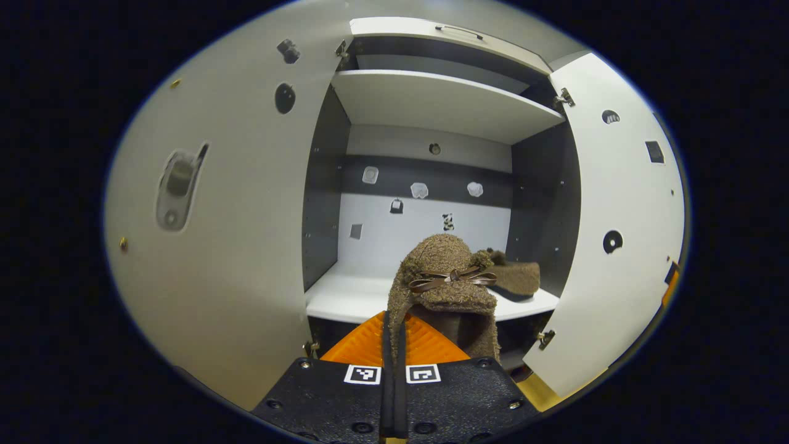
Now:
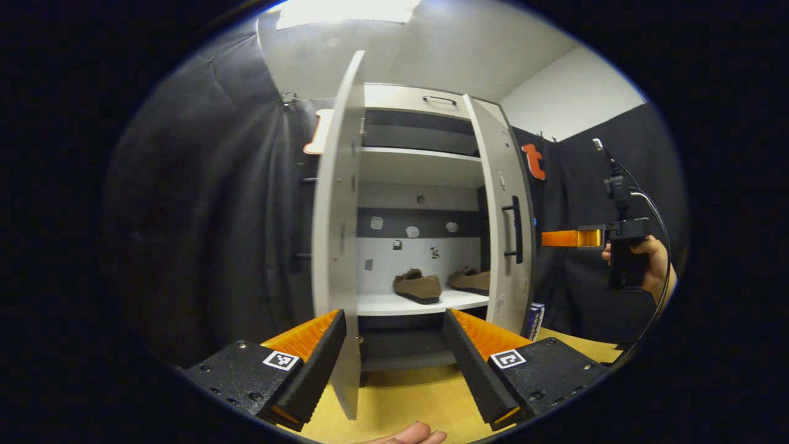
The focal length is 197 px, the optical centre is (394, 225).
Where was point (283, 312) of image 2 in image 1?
hidden
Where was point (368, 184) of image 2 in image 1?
[365, 126]
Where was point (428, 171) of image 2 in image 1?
[445, 106]
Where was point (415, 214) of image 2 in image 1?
[424, 167]
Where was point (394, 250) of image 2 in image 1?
[392, 214]
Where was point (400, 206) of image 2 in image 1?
[406, 155]
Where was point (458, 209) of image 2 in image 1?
[484, 167]
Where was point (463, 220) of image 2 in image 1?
[490, 182]
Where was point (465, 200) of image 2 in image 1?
[494, 157]
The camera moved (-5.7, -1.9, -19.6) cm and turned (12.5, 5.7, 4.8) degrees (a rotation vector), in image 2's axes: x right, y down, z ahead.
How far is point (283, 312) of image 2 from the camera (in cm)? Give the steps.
In image 1: hidden, so can't triangulate
Depth ≈ 63.5 cm
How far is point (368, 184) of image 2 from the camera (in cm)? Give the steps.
In image 1: (365, 126)
Lens distortion: too large to triangulate
Depth ≈ 71.4 cm
